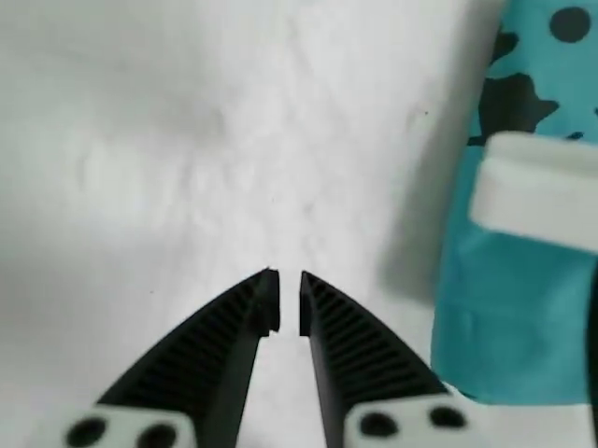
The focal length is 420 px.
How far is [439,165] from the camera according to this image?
6.41 inches

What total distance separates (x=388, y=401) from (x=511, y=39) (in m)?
0.120

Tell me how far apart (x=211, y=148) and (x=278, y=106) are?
0.098 feet

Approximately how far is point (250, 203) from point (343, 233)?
4.0 centimetres

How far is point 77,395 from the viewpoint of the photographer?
21.0 cm

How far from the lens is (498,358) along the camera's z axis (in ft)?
0.496

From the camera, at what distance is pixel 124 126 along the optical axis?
0.506 ft

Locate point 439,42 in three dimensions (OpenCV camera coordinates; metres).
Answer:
(0.048, -0.062, 0.144)

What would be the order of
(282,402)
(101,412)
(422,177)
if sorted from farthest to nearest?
(282,402), (422,177), (101,412)

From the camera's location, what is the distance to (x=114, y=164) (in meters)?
0.160

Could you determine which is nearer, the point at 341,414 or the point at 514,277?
the point at 341,414

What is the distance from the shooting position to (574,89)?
137mm

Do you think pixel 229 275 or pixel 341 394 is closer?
pixel 341 394

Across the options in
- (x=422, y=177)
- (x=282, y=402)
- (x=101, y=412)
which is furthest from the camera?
(x=282, y=402)

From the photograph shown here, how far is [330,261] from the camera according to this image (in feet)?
0.591

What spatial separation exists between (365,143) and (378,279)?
2.42 inches

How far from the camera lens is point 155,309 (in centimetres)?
18.9

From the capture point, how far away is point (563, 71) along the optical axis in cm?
13.6

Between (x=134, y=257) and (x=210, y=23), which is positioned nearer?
(x=210, y=23)

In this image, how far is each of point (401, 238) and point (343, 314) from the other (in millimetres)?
77

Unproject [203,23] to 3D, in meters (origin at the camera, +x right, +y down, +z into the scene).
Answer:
(-0.032, -0.066, 0.140)

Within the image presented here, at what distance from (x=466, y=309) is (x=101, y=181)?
146 millimetres

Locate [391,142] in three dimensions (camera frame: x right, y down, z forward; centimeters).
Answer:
(3.5, -3.1, 15.9)
